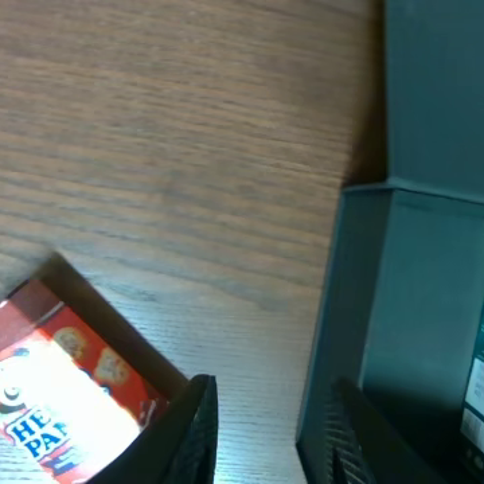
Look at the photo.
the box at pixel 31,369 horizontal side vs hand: left
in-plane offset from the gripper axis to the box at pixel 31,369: left 129 millimetres and down 94 millimetres
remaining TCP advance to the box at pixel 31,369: 111 millimetres
